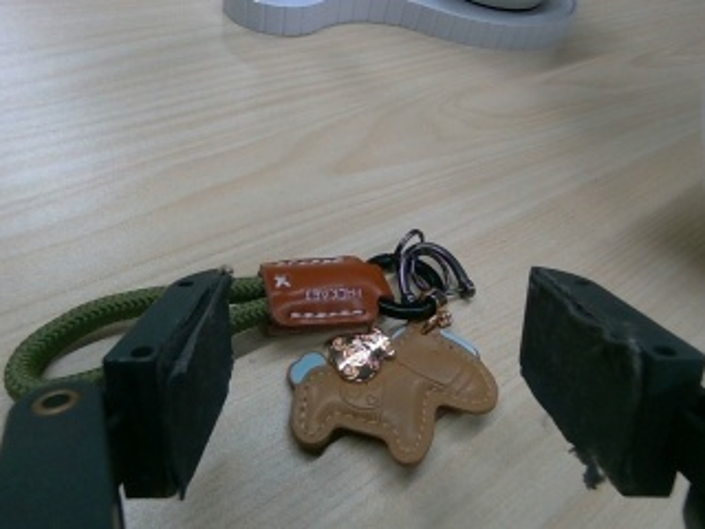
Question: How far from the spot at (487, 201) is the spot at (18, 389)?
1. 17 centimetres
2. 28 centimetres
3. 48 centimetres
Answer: 1. 17 centimetres

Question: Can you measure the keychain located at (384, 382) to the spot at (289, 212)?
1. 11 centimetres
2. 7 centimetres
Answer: 2. 7 centimetres

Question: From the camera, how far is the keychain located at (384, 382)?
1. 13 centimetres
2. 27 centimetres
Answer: 1. 13 centimetres

